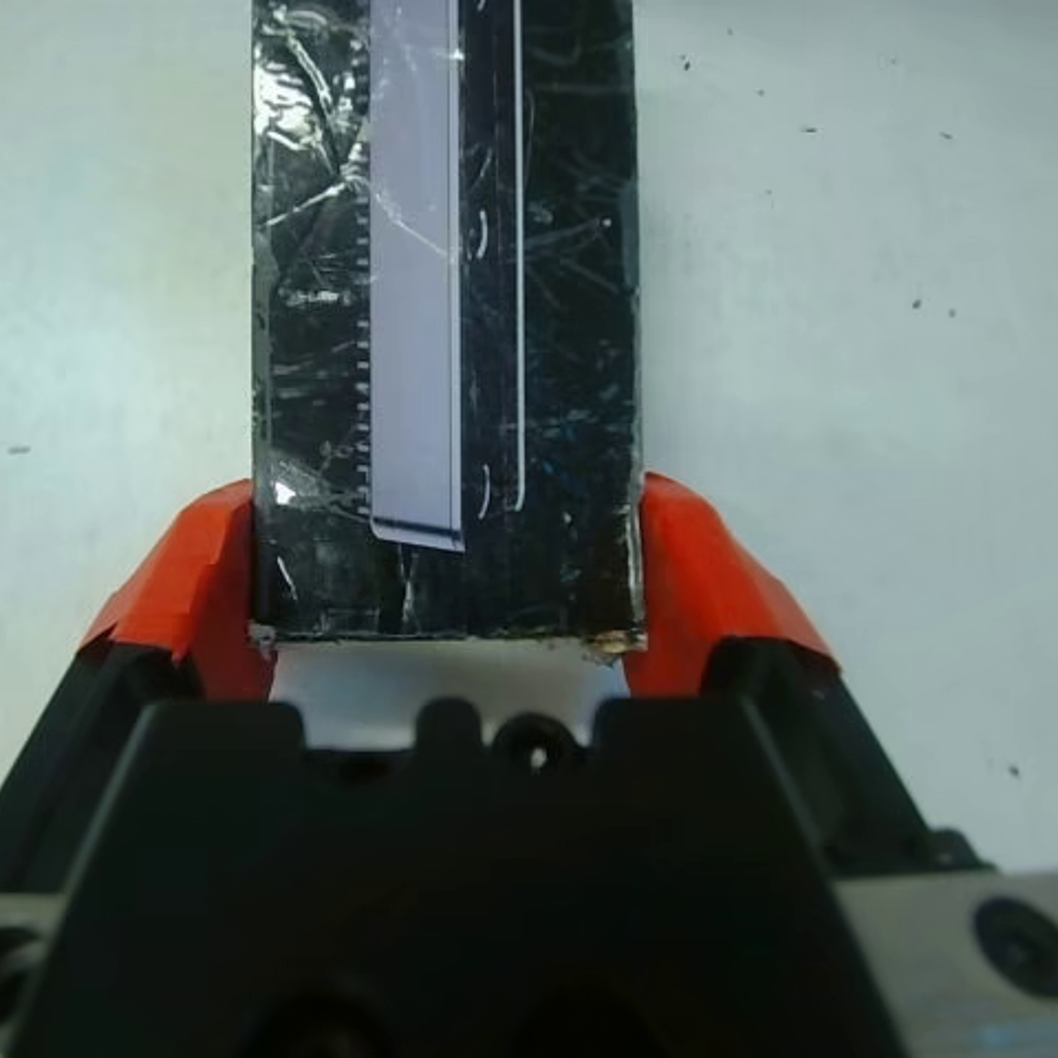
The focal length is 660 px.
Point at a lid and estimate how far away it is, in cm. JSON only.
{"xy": [448, 289], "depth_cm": 10.6}
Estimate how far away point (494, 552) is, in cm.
10.4
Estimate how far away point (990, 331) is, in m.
0.164
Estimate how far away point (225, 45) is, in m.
0.171
